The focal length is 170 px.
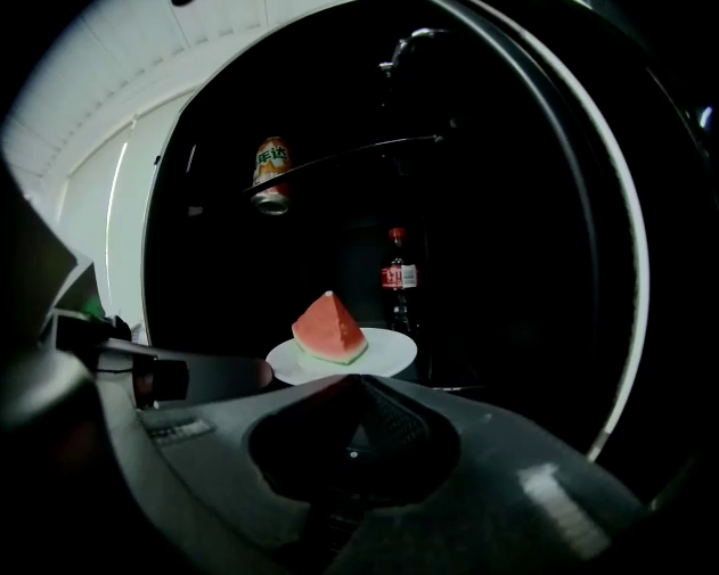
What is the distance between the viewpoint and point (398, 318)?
0.242m

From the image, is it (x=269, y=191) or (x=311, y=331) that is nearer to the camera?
(x=311, y=331)

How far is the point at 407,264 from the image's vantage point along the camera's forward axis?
0.753 feet

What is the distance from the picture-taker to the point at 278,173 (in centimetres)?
19.5

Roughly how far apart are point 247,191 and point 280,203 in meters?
0.049

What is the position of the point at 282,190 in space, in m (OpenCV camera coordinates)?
(-0.104, -0.130, 0.202)

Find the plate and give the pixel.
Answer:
(387, 353)

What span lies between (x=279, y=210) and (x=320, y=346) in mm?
201

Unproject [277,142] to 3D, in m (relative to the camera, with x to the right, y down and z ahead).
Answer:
(-0.119, -0.211, 0.193)

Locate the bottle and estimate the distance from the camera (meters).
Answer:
(398, 281), 0.229 meters

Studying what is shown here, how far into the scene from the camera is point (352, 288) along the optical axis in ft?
1.182

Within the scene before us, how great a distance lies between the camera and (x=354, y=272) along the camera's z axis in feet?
1.178

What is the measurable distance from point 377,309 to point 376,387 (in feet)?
0.845

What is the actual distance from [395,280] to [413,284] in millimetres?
24

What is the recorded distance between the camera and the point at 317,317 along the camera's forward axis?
16.3 cm

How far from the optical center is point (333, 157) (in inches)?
5.33

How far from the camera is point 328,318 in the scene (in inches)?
6.25
